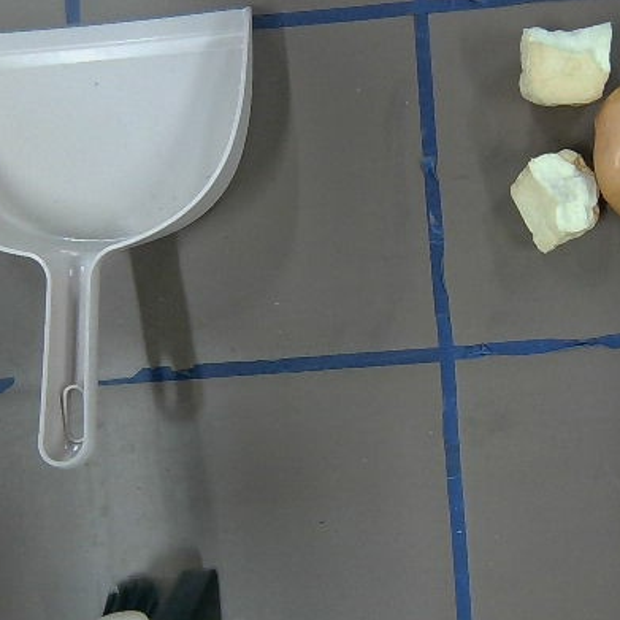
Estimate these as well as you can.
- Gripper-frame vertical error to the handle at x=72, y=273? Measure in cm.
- 5.8 centimetres up.
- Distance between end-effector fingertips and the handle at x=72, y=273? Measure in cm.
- Roughly 37.0 centimetres.
